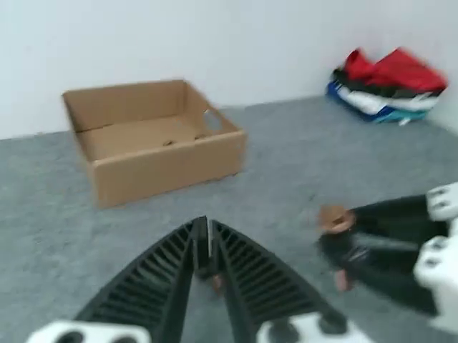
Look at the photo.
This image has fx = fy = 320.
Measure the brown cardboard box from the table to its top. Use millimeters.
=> It stands 66 millimeters high.
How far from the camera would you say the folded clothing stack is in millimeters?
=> Estimated at 632 millimeters.
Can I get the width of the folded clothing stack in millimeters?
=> 197 millimeters wide.
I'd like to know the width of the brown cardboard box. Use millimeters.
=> I'd put it at 204 millimeters.
